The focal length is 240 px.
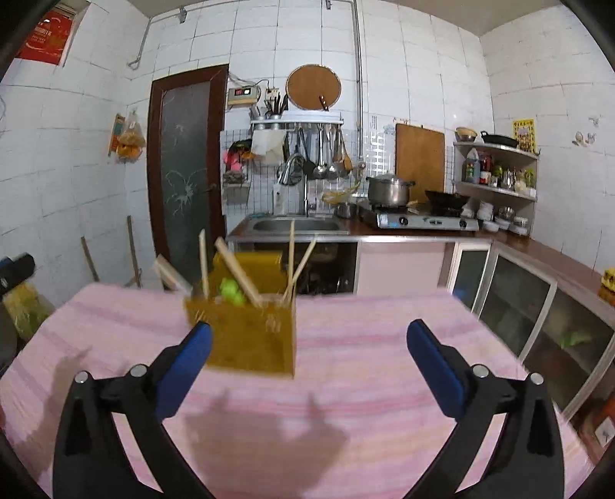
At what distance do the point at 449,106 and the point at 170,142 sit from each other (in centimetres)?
219.9

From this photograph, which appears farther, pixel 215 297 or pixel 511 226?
pixel 511 226

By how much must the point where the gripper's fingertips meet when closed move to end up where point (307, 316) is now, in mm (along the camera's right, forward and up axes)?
(-3, 339, -93)

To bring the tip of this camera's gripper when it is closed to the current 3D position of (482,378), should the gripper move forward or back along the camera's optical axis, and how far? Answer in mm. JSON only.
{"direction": "back", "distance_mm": 73}

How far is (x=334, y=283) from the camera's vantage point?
1507 millimetres

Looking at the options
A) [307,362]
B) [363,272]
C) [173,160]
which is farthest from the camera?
[173,160]

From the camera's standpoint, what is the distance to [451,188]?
1.62 metres

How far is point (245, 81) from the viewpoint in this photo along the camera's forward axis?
1.29 metres

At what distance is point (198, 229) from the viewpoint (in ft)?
5.38

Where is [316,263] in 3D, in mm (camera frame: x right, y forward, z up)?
(42, 1228, -61)

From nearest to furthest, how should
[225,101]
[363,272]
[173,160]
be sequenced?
[363,272], [225,101], [173,160]

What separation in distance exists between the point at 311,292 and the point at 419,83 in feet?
5.89

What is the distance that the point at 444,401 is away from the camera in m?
0.06

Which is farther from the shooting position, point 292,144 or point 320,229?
point 292,144

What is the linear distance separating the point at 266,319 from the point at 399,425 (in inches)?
8.86

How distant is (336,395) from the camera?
0.28 meters

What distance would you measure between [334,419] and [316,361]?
114mm

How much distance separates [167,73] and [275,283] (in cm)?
195.7

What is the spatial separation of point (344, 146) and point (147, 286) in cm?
198.4

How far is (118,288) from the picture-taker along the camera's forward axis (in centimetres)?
51.8

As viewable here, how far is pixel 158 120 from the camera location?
132.1 cm

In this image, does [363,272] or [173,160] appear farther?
[173,160]

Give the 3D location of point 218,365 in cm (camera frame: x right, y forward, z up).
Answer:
(-14.2, 32.2, -17.9)

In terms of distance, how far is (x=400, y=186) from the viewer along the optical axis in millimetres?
1182

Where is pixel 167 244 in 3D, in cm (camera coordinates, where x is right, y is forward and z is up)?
(-112.6, 164.9, 6.0)

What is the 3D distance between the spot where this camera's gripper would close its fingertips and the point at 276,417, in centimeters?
21.4

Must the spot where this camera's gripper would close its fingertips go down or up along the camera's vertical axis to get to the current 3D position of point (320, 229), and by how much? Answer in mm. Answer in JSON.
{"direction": "up", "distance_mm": 151}
